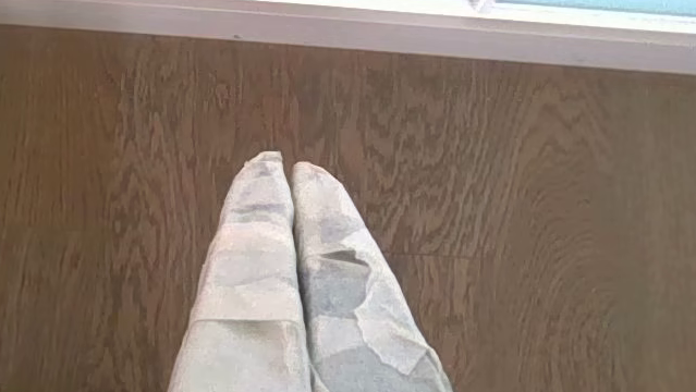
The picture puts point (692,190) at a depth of 82.1 cm.
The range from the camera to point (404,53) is 79.0 cm.
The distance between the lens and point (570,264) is 77.1 cm.
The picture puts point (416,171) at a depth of 75.9 cm.
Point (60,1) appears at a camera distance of 68.8 cm.
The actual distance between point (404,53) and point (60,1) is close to 37.2 cm.
